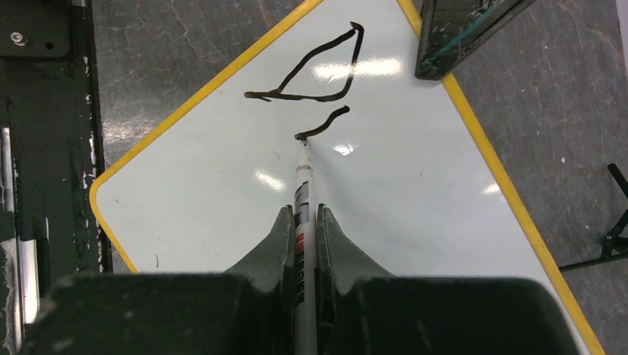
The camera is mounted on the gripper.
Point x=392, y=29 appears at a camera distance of 16 cm.
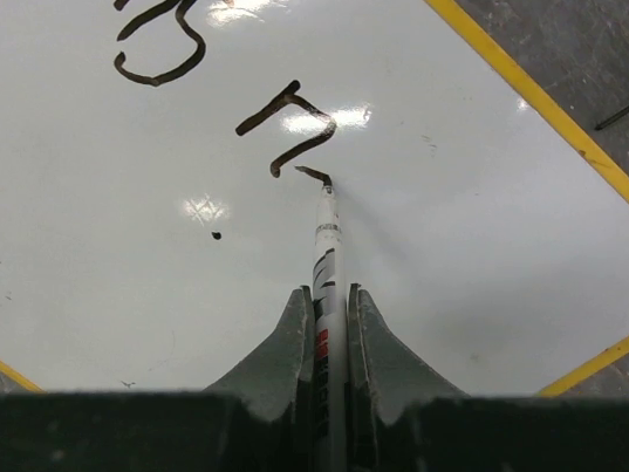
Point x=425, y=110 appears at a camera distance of 17 cm.
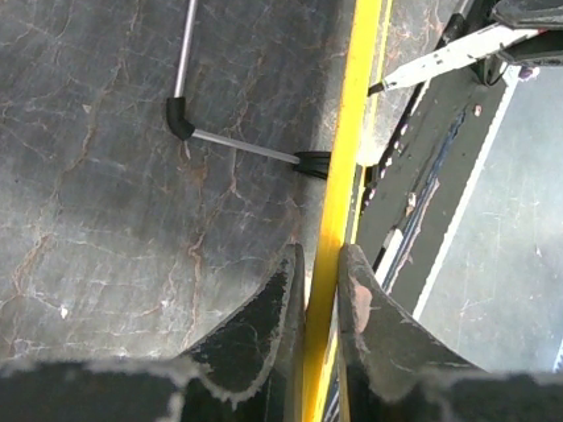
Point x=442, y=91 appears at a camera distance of 51 cm.
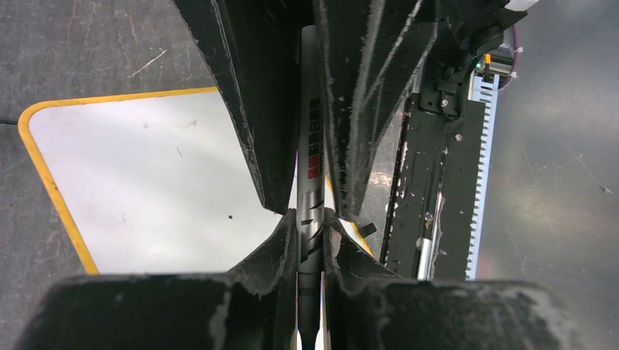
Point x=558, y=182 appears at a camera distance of 46 cm.
